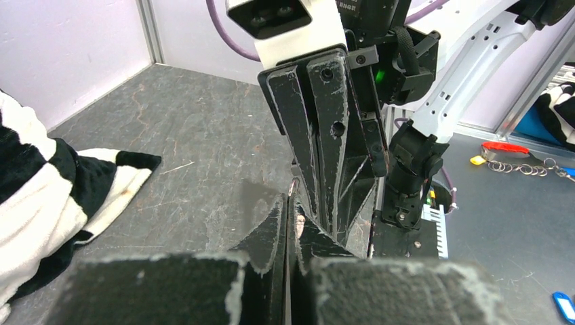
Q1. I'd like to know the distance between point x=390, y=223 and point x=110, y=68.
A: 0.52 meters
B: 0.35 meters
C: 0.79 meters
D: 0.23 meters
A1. C

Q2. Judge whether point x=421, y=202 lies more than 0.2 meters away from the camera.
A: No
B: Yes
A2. B

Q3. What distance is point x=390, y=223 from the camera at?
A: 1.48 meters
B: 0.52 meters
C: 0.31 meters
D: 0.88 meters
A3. B

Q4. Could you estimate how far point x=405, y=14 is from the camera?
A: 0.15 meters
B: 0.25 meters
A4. B

